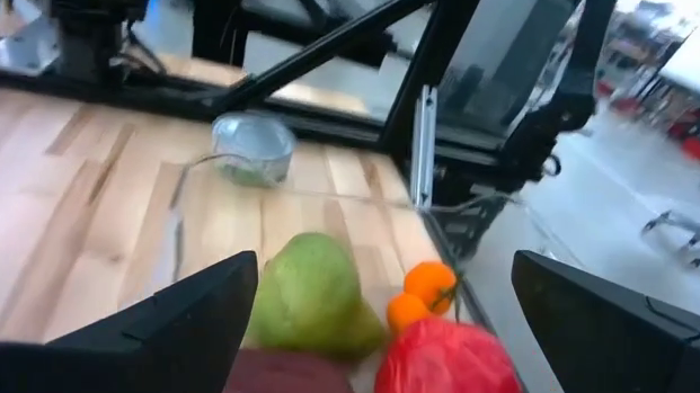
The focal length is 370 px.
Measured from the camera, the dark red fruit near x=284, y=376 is 6.9 inches away.
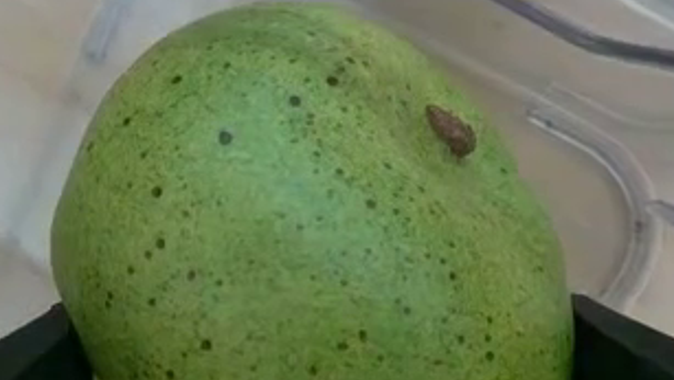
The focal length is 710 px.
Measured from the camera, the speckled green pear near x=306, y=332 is 3.0 inches away.
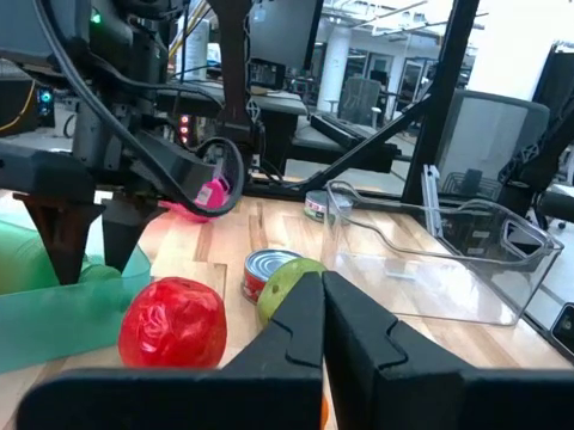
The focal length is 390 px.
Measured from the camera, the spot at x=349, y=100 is 157.6 inches away.
